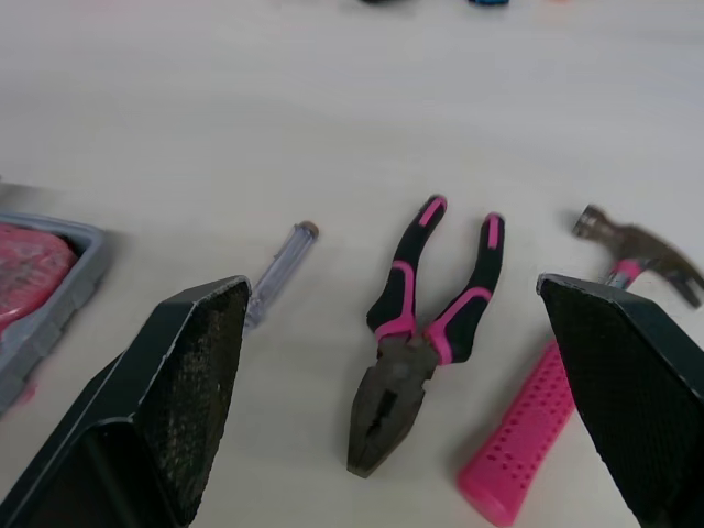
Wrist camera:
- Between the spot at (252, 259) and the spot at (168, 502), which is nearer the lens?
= spot at (168, 502)
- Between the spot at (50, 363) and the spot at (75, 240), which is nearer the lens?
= spot at (50, 363)
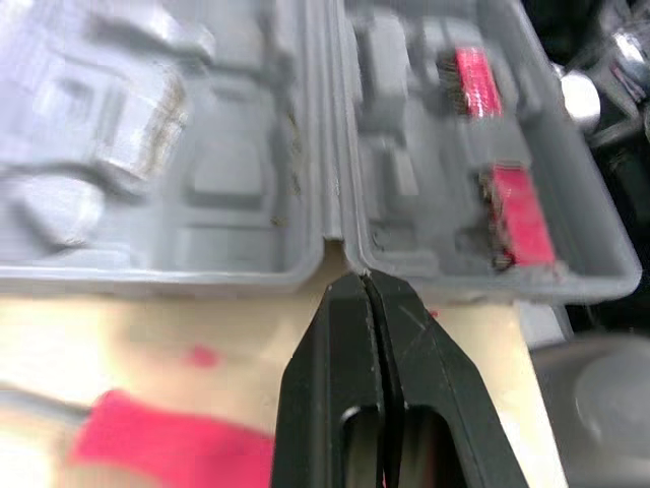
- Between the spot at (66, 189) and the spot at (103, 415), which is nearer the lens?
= spot at (103, 415)
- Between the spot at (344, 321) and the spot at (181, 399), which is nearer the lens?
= spot at (344, 321)
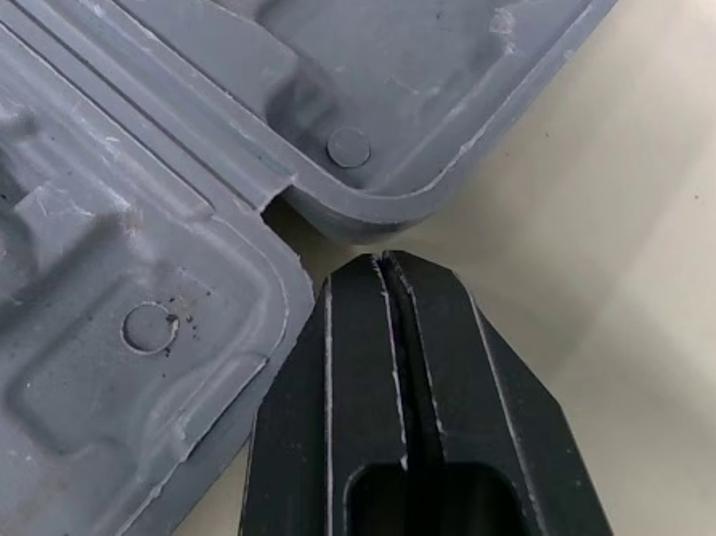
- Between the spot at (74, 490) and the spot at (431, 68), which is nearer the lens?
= spot at (74, 490)
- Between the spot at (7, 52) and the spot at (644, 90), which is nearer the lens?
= spot at (7, 52)
